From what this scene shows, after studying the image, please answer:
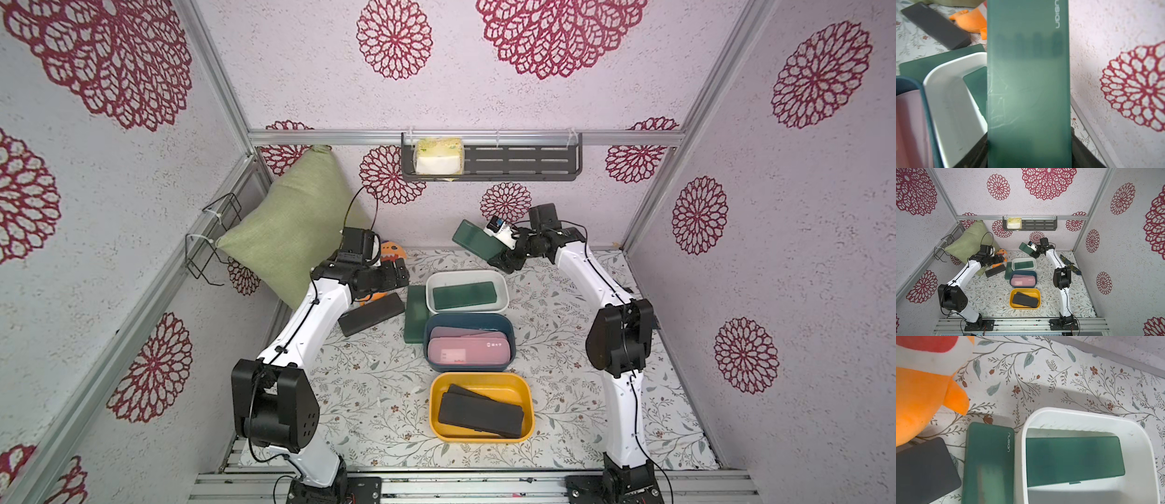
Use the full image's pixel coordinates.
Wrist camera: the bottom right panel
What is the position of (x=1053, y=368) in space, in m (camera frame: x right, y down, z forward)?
(0.037, -0.084, 0.405)

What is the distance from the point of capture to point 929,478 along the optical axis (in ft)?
0.799

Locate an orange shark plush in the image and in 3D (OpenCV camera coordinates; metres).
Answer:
(912, 360), at (-0.125, -0.058, 0.222)

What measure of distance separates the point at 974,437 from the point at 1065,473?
0.151 meters

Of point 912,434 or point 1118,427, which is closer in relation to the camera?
point 912,434

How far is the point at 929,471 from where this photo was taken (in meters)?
0.246

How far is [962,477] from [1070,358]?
0.286m

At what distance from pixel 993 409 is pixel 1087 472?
180mm

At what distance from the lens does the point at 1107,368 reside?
466mm

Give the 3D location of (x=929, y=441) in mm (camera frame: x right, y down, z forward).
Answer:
(-128, 26, 256)

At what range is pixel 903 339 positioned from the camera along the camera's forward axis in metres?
0.219

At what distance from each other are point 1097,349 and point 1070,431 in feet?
0.662

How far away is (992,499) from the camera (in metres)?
0.272

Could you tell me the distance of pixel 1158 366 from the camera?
56.5cm

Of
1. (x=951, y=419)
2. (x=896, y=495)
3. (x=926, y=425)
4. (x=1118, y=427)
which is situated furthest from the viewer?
(x=1118, y=427)

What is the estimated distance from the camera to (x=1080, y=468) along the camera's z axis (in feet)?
1.152

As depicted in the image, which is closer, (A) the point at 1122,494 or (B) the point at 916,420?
(B) the point at 916,420

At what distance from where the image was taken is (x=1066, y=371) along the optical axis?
0.416 m
